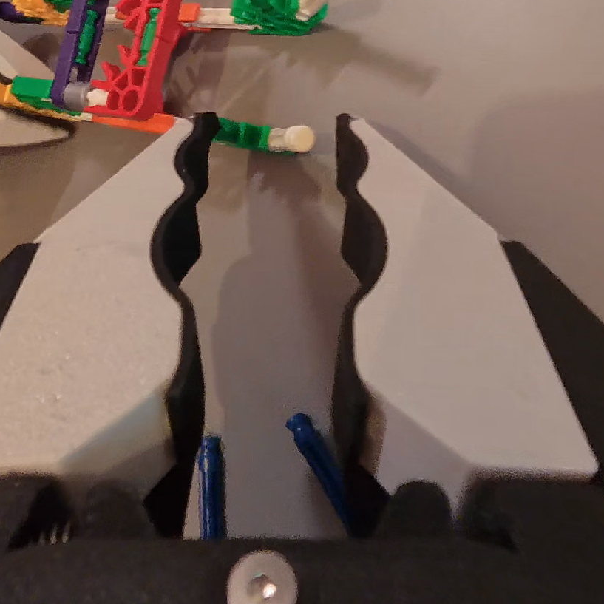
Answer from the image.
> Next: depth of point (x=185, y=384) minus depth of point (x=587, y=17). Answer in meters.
-0.055
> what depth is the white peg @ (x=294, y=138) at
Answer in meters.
0.156
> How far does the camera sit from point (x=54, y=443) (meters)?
0.068
